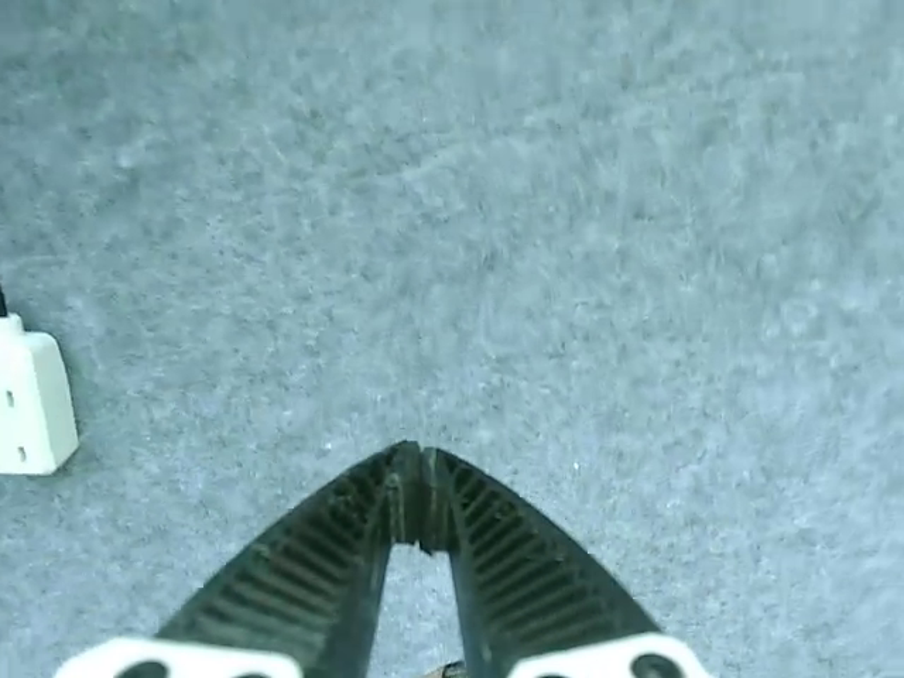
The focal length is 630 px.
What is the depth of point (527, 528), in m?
0.104
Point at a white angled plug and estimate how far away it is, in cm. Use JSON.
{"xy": [38, 437], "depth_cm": 22.0}
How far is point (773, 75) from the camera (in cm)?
20.2
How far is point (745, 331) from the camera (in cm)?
22.5
